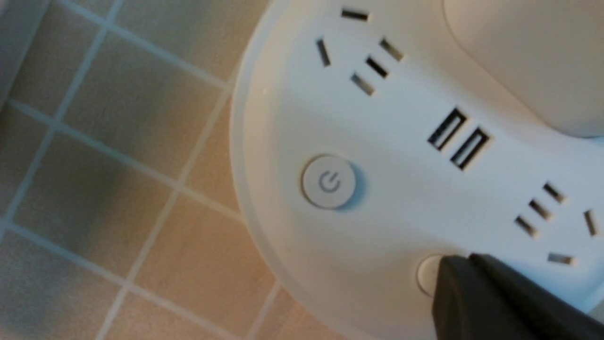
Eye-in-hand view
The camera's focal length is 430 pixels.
| distance from camera to point x=375, y=139 | 121 millimetres |
| point x=489, y=115 / point x=581, y=209 distance | 39 millimetres |
| point x=489, y=115/point x=594, y=83 farther from lens | point x=489, y=115 |
| point x=375, y=139 to point x=494, y=103 straight line | 35 millimetres |
| depth of point x=168, y=27 | 144 millimetres |
